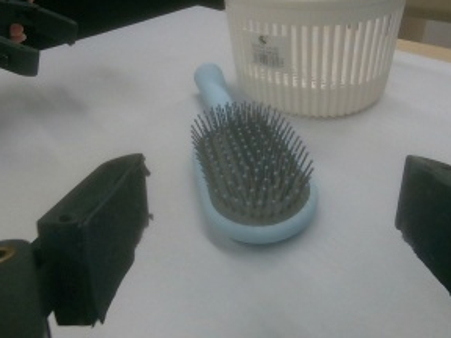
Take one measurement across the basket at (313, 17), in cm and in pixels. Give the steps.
Physical size ≈ 13.6 cm
Edge pixels: (232, 39), (395, 39)
Size in the image = 395 − 232 = 163 px
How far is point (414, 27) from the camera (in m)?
2.090
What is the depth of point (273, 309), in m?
0.166
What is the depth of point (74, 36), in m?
0.353
